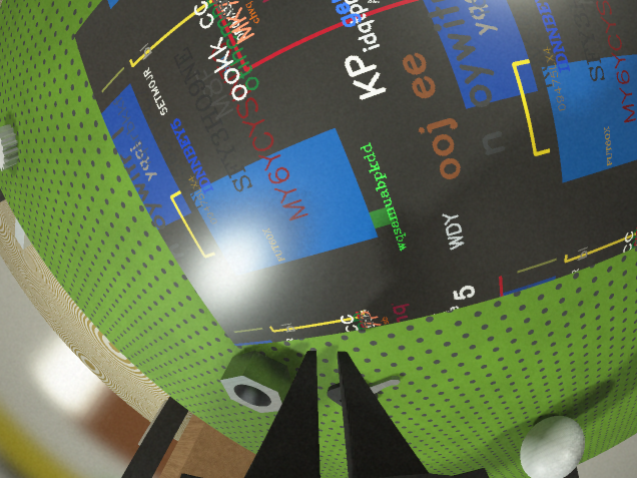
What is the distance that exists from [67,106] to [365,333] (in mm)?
214

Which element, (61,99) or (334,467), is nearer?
(61,99)

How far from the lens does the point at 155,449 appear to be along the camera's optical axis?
155.8 cm

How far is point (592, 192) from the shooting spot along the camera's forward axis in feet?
0.194

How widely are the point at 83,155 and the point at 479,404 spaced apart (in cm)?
29.7

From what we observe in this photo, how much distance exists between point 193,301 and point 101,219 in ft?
0.260

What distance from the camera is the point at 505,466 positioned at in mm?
211

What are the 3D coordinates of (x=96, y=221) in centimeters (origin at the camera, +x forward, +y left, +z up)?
(14.9, 14.2, 1.1)

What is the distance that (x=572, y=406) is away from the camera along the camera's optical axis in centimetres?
14.7

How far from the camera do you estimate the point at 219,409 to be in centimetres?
22.8

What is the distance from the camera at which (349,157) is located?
0.073 meters

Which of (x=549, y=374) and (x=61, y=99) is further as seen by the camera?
(x=549, y=374)

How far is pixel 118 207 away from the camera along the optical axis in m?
0.139

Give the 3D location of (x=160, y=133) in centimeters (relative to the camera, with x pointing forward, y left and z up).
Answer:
(8.0, 5.0, 3.3)

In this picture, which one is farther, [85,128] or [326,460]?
[326,460]

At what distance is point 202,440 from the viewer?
1.078m

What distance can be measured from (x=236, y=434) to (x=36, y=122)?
0.334 metres
